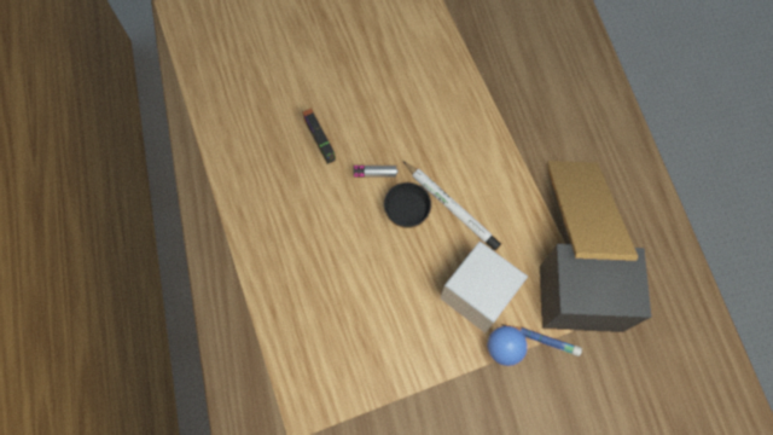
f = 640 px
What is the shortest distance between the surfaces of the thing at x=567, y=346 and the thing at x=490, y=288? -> ~0.3 inches
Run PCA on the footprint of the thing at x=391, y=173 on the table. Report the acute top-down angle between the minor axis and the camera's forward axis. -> ~0°
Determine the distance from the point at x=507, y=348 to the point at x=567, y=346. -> ~2.9 inches
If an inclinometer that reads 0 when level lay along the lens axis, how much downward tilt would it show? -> ~69°
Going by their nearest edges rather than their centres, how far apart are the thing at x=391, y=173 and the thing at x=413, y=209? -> ~0.6 inches
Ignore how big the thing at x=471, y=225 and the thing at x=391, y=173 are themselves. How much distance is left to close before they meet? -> ~0.4 inches
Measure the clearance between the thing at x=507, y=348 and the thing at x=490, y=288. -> ~0.2 inches
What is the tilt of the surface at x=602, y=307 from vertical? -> ~90°
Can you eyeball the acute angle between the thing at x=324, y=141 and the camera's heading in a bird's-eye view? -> ~28°
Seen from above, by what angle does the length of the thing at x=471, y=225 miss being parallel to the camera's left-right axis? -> ~45°
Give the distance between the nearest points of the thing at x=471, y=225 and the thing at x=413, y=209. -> ~0.3 inches
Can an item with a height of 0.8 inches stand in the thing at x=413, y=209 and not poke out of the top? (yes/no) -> no
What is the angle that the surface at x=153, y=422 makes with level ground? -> ~90°
